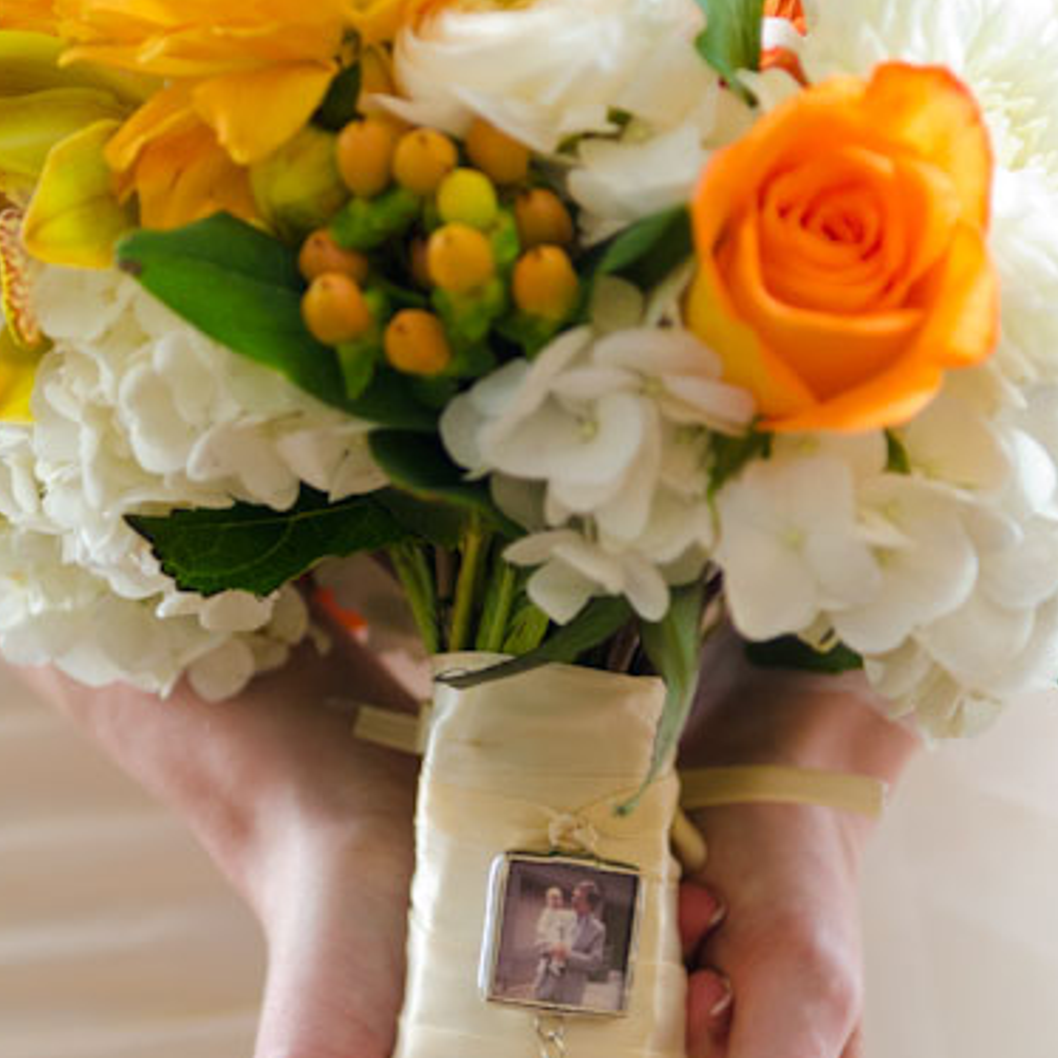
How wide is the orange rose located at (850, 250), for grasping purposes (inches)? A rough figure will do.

2

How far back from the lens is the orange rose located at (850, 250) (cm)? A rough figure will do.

45

